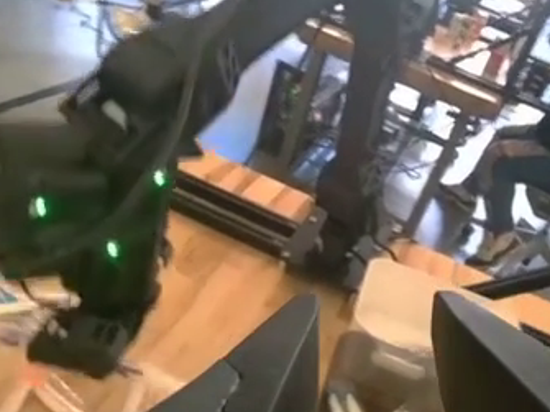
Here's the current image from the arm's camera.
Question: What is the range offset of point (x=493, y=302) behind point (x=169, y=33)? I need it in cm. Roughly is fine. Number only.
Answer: 26

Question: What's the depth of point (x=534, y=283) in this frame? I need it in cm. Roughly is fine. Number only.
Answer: 61

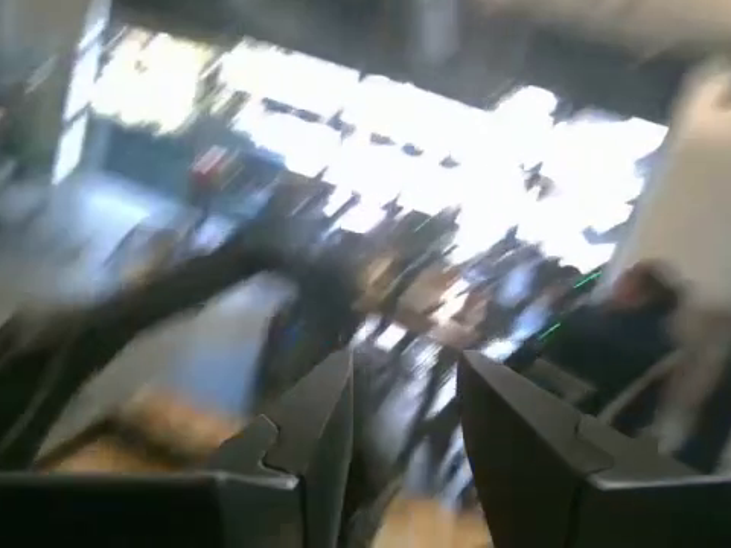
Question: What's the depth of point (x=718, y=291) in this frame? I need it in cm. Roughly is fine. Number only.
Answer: 397

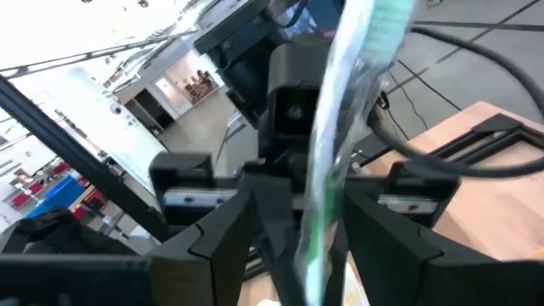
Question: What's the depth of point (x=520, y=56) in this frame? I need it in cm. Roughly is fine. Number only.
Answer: 199

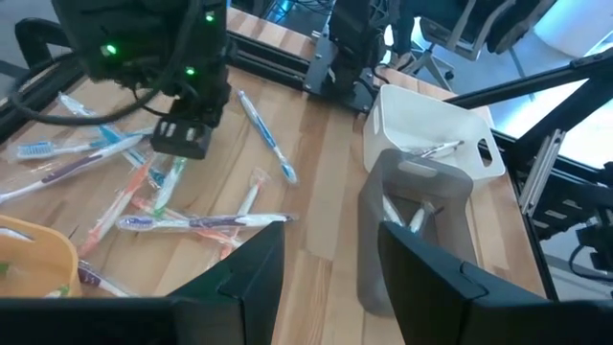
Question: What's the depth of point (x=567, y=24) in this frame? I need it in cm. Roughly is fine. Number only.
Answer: 349

